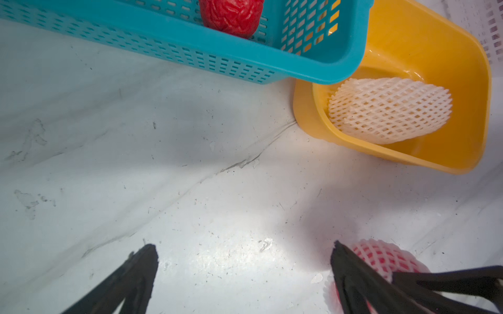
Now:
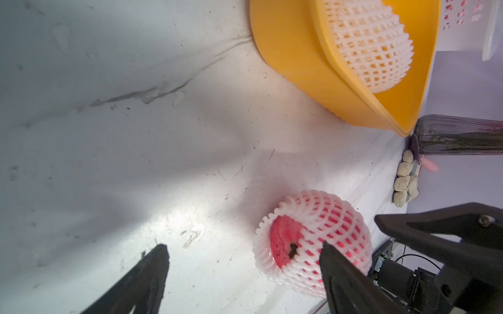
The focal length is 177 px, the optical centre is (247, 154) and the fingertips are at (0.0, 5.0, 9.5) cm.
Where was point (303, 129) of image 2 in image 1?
[348, 172]
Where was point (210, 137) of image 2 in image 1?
[273, 183]
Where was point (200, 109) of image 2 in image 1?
[267, 167]
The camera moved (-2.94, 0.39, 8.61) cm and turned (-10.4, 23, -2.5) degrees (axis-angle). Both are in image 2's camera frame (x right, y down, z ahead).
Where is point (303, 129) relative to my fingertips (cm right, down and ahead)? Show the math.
Match in image 1: (348, 172)
Lens distortion: small
Without the rotation = (348, 172) rotated by (10.4, -23, 2.5) degrees = (267, 142)
Disparity in x = 267 − 303 = -36 px
Pixels from centre = 267 − 247 = 20 px
Depth = (focal length × move right − pixels from centre × move ahead) / disparity = (177 × (-2.94) − 20 × 8.61) / (-36) = (-520.38 − 172.2) / (-36) = -692.58 / (-36) = 19.2 cm
Right of the camera ≈ 6.1 cm
Down from the camera ≈ -2.5 cm
From the fingertips = (right, down, depth) − fingertips = (6.1, -2.5, 19.2) − (0.0, 5.0, 9.5) = (6.1, -7.5, 9.7) cm
Between the fingers? no
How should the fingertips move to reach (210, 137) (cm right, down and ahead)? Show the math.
Match in image 1: (273, 183)
Lens distortion: small, but non-square pixels can throw off triangulation
Depth by eye ≈ 13.0 cm
Right of the camera = (x − centre x) × depth / focal length = (210 − 247) × 13.0 / 177 = -2.7 cm
Down from the camera = (y − centre y) × depth / focal length = (137 − 154) × 13.0 / 177 = -1.2 cm
From the fingertips = (right, down, depth) − fingertips = (-2.7, -1.2, 13.0) − (0.0, 5.0, 9.5) = (-2.7, -6.2, 3.5) cm
Between the fingers? no
